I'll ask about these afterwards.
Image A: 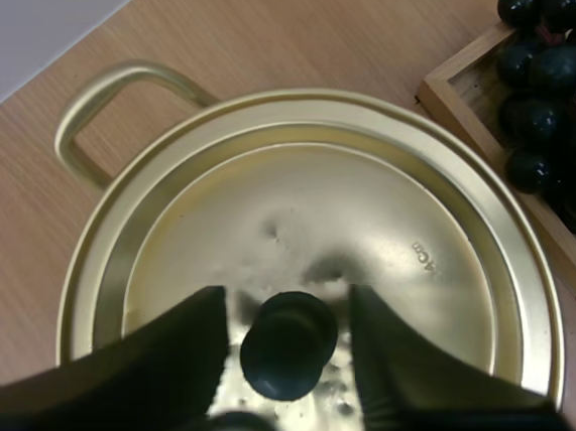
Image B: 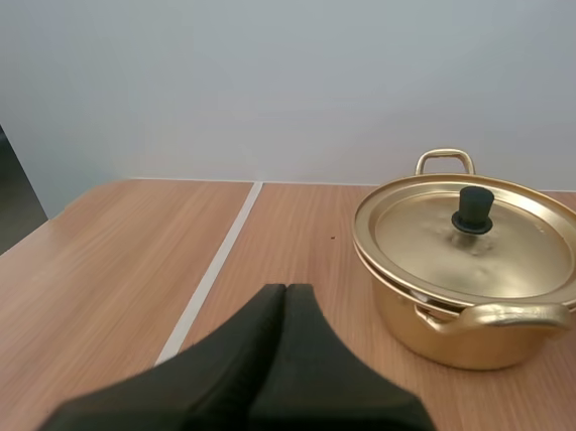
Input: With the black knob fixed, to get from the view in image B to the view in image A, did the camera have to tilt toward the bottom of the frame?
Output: no
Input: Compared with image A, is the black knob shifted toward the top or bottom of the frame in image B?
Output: top
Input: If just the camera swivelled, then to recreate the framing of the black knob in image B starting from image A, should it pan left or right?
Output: left
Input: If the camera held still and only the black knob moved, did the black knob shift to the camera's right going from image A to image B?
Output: yes
